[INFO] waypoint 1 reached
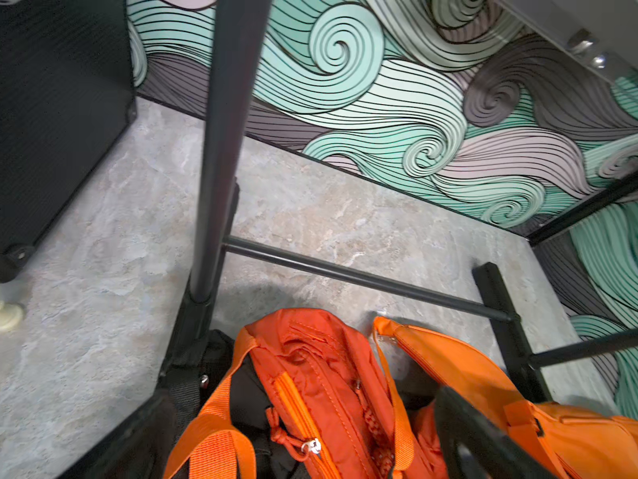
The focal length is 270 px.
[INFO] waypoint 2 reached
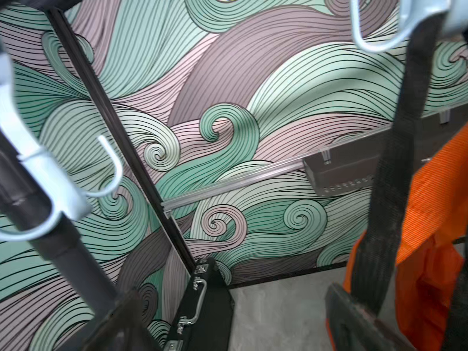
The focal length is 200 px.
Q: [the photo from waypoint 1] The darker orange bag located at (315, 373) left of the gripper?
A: No
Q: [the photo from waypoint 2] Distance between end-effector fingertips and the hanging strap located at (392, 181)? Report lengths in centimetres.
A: About 11.3 centimetres from the hanging strap located at (392, 181).
